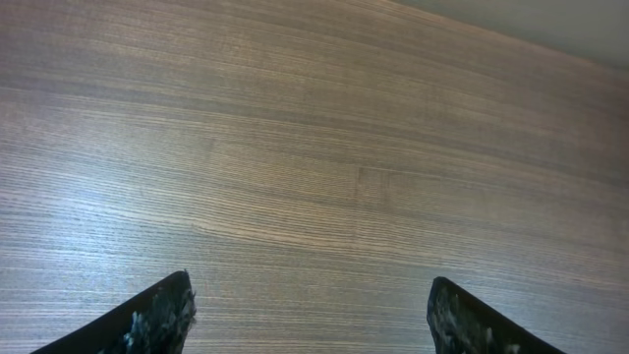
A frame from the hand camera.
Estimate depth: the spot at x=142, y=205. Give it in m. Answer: 0.304 metres
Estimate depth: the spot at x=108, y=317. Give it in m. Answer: 0.065 metres
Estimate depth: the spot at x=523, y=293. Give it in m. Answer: 0.367 metres
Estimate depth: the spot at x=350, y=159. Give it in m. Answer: 0.372 metres
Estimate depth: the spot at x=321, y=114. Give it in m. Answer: 0.384 metres
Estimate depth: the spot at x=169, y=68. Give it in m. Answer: 0.358 metres
